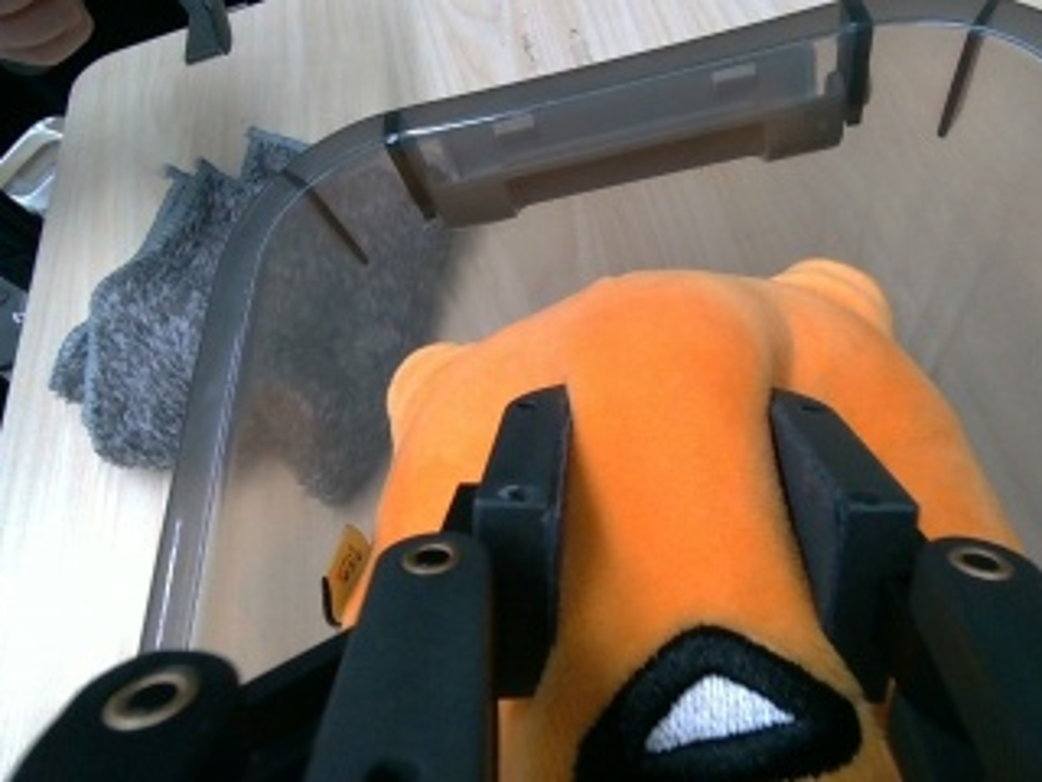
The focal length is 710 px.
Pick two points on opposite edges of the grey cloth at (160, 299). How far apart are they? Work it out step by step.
Actual size ≈ 12.8 cm
Endpoints: (99, 449), (213, 169)
Apparent size = √((213 - 99)² + (449 - 169)²) = 302 px
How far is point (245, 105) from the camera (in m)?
0.37
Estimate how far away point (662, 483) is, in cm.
9.3
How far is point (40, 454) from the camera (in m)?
0.29
